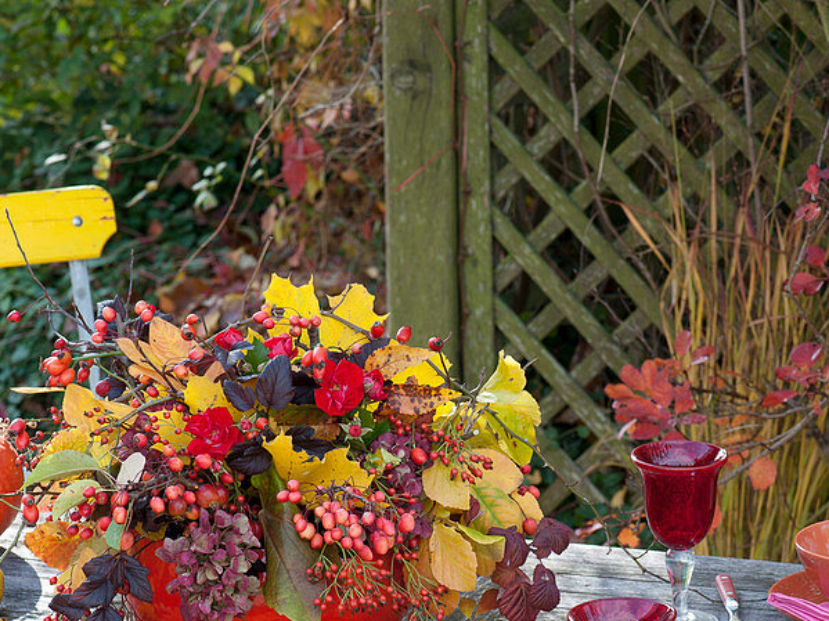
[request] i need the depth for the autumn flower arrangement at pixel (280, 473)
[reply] 78.1 inches
